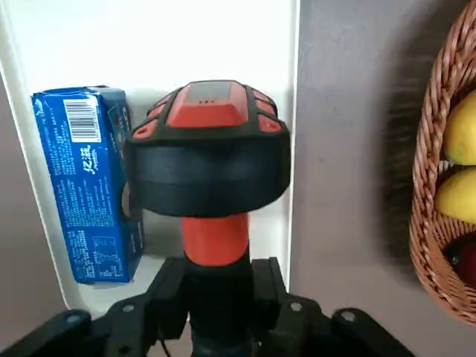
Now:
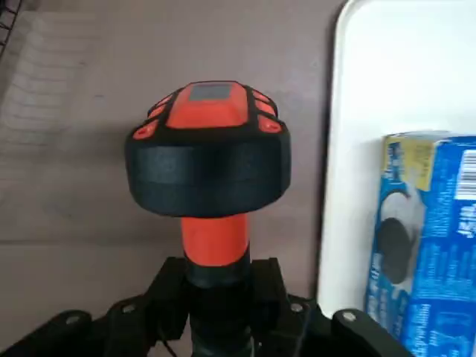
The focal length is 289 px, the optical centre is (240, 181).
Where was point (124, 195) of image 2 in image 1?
out of view
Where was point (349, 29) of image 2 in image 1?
out of view
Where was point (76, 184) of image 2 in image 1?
out of view
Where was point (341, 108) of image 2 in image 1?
[21, 67]
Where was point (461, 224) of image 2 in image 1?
[82, 162]
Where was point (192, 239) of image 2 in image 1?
on the gripper
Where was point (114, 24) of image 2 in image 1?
out of view
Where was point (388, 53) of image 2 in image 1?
[47, 13]
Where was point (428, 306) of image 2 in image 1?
[82, 233]
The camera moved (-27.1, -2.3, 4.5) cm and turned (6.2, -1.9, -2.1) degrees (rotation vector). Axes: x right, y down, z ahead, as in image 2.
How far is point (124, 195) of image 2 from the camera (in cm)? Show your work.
In image 1: out of view, so can't triangulate
Estimated depth ≈ 26.1 cm
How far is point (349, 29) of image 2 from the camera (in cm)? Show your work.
In image 1: out of view, so can't triangulate
Estimated depth ≈ 22.2 cm
